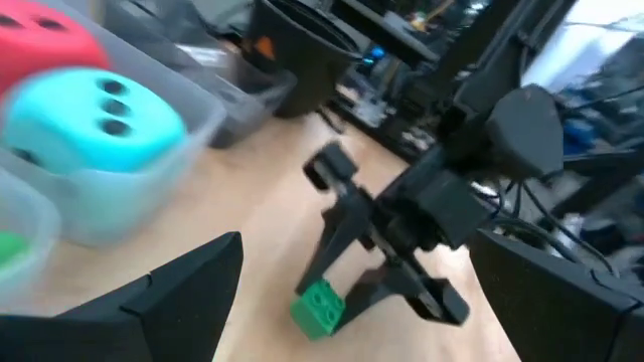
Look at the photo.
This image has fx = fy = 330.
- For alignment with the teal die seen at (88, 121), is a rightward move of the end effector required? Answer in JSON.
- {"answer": false}
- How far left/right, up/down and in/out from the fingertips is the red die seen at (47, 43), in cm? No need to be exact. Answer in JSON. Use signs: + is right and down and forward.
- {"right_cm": -20, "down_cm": -7, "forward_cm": 14}
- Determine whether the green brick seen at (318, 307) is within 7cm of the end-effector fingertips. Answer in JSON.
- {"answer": false}
